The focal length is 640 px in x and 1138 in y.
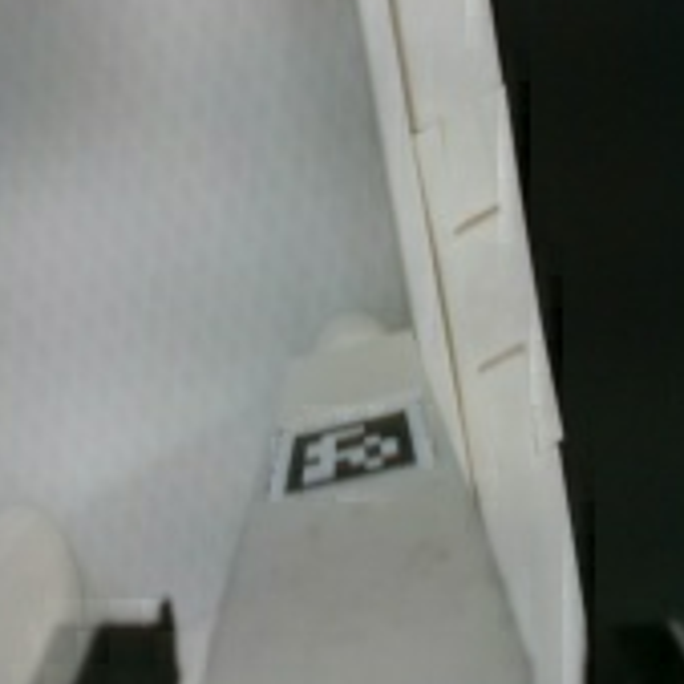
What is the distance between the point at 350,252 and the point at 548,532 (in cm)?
6.7

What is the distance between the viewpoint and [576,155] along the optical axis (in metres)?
0.177

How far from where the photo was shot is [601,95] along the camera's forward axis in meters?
0.176

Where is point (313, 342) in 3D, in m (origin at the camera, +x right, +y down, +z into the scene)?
(-0.008, 0.000, 0.182)

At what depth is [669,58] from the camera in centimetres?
17.5

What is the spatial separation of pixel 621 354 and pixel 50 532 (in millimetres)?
166

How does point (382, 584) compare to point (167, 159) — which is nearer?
point (382, 584)

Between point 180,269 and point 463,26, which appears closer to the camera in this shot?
point 463,26

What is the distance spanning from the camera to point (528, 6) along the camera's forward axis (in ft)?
0.570

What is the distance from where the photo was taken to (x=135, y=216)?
0.179 metres

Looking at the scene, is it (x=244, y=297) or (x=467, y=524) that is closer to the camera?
(x=467, y=524)

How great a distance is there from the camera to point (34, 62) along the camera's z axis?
0.575 ft

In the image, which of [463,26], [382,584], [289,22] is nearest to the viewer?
[382,584]

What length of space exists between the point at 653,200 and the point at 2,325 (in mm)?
184

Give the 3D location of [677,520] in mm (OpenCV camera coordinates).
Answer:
(98, 29, 187)

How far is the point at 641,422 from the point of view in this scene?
184 mm

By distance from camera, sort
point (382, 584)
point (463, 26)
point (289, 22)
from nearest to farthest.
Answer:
point (382, 584)
point (463, 26)
point (289, 22)

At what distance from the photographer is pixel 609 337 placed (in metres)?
0.182

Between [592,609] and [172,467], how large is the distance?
12.6 centimetres

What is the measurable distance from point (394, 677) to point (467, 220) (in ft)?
0.331

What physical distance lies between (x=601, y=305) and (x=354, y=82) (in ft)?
0.256

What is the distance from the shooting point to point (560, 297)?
0.593 ft

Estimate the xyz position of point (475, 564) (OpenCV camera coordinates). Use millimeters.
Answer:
(15, 14, 74)
